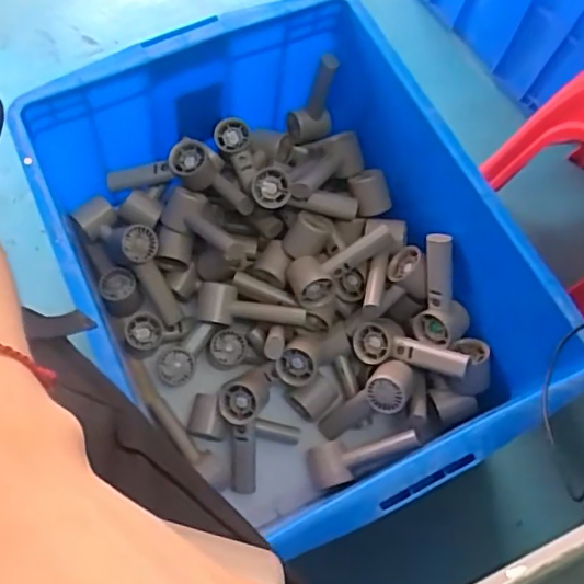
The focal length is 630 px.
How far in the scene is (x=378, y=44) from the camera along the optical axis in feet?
2.607

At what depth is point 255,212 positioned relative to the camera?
3.026ft

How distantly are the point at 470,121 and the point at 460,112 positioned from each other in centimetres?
2.5

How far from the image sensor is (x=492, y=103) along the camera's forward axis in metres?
1.148

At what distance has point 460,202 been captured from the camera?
796 millimetres

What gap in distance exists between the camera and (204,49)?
0.794m

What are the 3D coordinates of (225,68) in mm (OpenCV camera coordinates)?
(-90, -302, 830)

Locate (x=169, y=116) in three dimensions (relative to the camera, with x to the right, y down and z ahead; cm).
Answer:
(-17.3, -24.8, 86.6)

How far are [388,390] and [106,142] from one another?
508mm

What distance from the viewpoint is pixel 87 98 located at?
75.2 centimetres

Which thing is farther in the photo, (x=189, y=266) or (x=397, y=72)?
(x=189, y=266)

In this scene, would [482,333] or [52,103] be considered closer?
[52,103]

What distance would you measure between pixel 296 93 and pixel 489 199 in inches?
14.42

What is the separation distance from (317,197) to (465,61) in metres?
0.509

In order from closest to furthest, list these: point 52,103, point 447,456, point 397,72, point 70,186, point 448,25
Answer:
1. point 447,456
2. point 52,103
3. point 397,72
4. point 70,186
5. point 448,25

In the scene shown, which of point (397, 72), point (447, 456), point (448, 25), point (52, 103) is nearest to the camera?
point (447, 456)

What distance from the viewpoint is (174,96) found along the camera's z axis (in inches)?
32.76

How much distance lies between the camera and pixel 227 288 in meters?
0.870

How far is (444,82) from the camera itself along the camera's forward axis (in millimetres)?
1168

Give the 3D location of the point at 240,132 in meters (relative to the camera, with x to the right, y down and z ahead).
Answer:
(-0.078, -0.243, 0.940)

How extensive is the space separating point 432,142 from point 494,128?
1.385 ft

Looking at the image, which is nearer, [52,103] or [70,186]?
[52,103]

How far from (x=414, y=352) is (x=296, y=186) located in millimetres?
272
